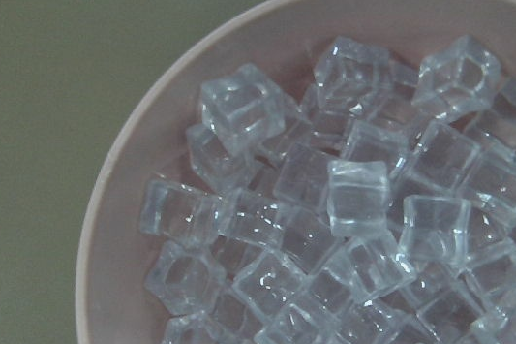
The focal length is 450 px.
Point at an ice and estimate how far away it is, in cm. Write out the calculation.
Location: (242, 105)
Edge pixels: (206, 125), (282, 92)
Size in the image = √((282 − 206)² + (125 − 92)²) = 83 px
True size ≈ 3.0 cm
Distance from the camera = focal length × true size ÷ size in the image = 450 × 3.0 ÷ 83 = 16.3 cm
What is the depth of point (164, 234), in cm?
17.1
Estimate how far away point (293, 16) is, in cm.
15.0
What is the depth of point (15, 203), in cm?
24.0
